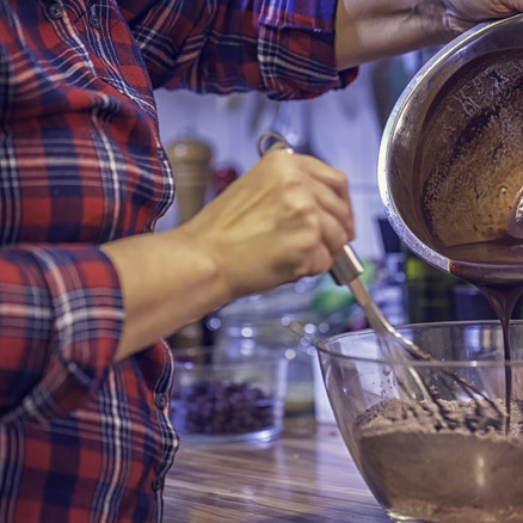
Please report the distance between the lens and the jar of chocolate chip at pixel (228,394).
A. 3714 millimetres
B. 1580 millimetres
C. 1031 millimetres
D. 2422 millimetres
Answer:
B
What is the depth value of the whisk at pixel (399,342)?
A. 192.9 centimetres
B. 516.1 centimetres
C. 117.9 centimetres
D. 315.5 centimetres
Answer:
C
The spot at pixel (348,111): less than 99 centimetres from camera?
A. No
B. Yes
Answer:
A
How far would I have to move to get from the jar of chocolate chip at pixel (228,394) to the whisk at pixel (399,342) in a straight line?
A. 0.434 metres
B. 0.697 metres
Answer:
A
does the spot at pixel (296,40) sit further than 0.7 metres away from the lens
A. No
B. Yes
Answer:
B
